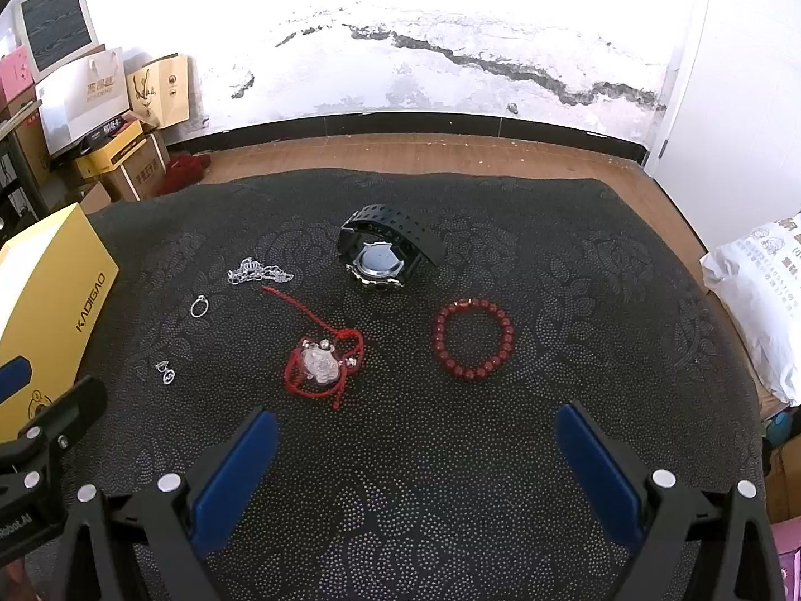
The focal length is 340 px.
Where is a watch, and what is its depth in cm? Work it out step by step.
Location: (383, 228)
Edges: (353, 213), (412, 272)
Apparent span = √((412 − 353)² + (272 − 213)²) = 83 px
Actual span ≈ 6.2 cm
Distance from the camera = focal length × actual span / apparent span = 340 × 6.2 / 83 = 25.4 cm
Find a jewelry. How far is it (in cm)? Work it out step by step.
Location: (489, 364)
Edges: (433, 339), (513, 339)
Apparent span = 513 − 433 = 80 px
Actual span ≈ 5.9 cm
Distance from the camera = focal length × actual span / apparent span = 340 × 5.9 / 80 = 25.1 cm
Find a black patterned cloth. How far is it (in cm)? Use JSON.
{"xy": [421, 528], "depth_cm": 17.2}
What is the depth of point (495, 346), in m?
0.248
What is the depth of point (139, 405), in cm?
20.3
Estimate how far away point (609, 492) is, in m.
0.070
